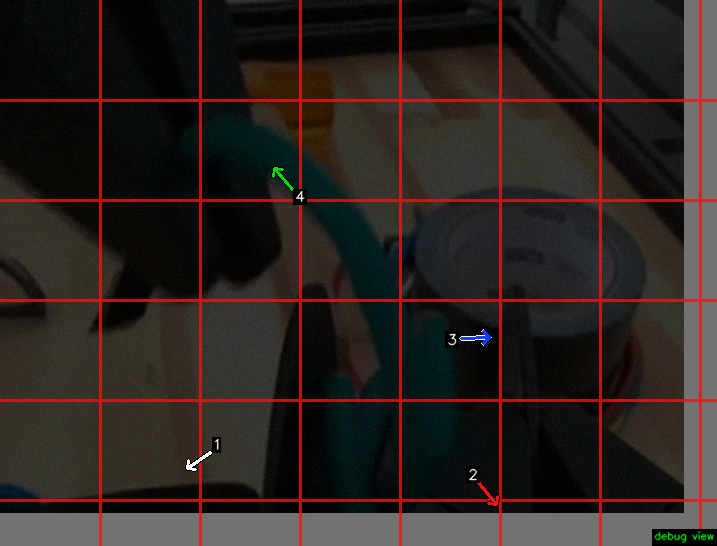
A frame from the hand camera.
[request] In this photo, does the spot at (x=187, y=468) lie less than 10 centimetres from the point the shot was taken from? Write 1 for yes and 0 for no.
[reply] 0
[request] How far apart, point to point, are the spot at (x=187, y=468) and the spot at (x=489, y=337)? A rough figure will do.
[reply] Close to 15 centimetres.
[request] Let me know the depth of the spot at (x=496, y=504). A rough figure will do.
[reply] 7 centimetres.
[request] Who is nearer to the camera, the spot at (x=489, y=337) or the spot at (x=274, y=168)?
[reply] The nearer one is the spot at (x=274, y=168).
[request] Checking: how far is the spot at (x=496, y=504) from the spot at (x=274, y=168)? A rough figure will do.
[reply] The distance is about 5 centimetres.
